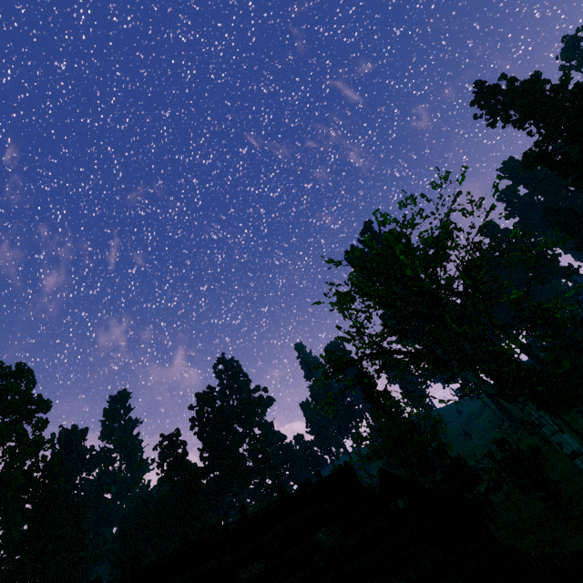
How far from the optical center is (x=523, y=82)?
54.0 meters

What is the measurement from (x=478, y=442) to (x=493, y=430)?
5030 mm

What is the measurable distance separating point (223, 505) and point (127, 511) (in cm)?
2693

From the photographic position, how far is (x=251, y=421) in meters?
72.4

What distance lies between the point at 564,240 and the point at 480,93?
65.9 meters

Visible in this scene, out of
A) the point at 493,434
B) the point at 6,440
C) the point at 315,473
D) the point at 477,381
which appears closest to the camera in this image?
the point at 477,381

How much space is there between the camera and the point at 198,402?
7188 cm

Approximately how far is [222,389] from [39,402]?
38.0 m

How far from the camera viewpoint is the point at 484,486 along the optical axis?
172 ft

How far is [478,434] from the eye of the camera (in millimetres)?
79375

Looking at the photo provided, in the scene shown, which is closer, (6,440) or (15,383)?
(6,440)

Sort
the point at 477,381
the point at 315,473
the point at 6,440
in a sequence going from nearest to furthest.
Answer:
the point at 477,381 → the point at 315,473 → the point at 6,440

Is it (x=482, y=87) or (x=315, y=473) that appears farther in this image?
(x=482, y=87)

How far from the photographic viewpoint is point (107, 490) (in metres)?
78.9

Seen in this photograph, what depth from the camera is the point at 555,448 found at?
45.3 metres

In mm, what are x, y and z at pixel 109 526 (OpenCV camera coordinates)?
(-46953, 60603, 75312)

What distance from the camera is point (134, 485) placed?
79.4m

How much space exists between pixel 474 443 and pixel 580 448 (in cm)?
8628

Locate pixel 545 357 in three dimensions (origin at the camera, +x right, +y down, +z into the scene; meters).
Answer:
(56.90, 14.81, 65.38)

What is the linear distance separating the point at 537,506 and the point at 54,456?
71466mm

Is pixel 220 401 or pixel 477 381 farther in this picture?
pixel 220 401

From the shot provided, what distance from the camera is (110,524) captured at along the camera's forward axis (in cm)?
7500

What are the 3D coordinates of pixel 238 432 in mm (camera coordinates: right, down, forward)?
(-13494, 35638, 73812)
